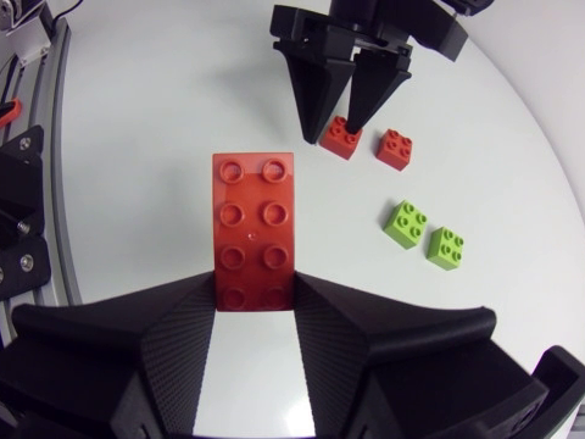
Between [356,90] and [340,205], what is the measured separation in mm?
109

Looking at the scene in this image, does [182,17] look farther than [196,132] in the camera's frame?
Yes

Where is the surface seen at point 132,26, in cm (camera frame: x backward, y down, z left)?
(-29.3, -29.5, 23.5)

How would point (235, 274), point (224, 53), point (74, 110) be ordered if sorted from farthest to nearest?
point (224, 53), point (74, 110), point (235, 274)

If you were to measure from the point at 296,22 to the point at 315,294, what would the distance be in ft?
0.441

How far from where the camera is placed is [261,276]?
10.8 cm

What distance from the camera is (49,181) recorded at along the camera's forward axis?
0.172 meters

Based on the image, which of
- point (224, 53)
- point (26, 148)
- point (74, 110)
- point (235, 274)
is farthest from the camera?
point (224, 53)

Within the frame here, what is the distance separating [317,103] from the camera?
6.93 inches

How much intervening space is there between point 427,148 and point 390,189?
0.297 feet

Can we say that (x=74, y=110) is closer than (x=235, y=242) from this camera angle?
No

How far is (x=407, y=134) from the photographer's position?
299mm

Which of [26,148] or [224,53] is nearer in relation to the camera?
[26,148]

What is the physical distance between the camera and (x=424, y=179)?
28.1cm

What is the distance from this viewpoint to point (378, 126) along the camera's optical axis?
293 mm

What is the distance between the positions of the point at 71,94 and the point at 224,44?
0.690ft

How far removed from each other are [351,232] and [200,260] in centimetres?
13.0

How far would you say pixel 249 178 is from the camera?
10.7cm

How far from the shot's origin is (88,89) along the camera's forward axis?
24.1cm

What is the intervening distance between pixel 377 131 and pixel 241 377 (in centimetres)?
27.5

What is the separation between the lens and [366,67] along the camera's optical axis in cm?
22.1

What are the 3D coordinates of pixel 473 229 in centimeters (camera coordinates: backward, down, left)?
(-27.4, 1.5, -21.2)

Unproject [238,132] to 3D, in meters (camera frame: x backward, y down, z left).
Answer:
(-0.255, -0.084, 0.051)
